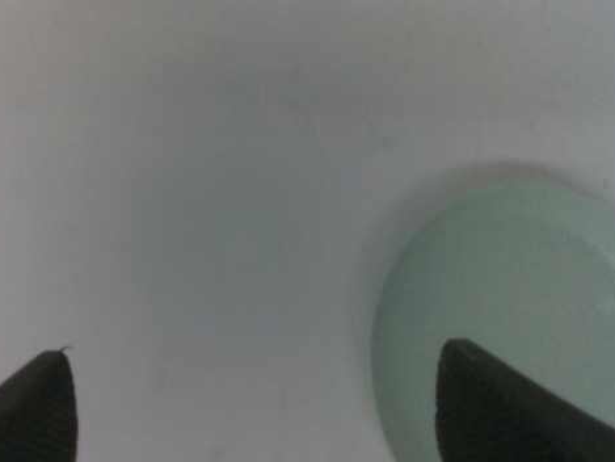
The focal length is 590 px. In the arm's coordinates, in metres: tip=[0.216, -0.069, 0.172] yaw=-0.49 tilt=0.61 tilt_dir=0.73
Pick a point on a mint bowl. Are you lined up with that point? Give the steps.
Mint bowl: pixel (525, 315)
Spot straight below the gripper: (172, 366)
Gap right in the image ≈ 0.183 m
Gap up in the image ≈ 0.017 m
Image right, in the arm's axes = (cos(yaw), sin(yaw)) = (cos(-0.49), sin(-0.49)) = (0.882, -0.471)
Image up, in the arm's axes = (-sin(yaw), cos(yaw)) = (0.471, 0.882)
Move = gap right × image right + gap up × image up = 0.183 × (0.882, -0.471) + 0.017 × (0.471, 0.882) = (0.169, -0.071) m
Goal = tip + move = (0.216, -0.069) + (0.169, -0.071) = (0.385, -0.140) m
Distance to move = √(0.169² + (-0.071)²) = 0.183 m
Lined up (within 0.02 m)? 0.183 ≥ 0.02, so no
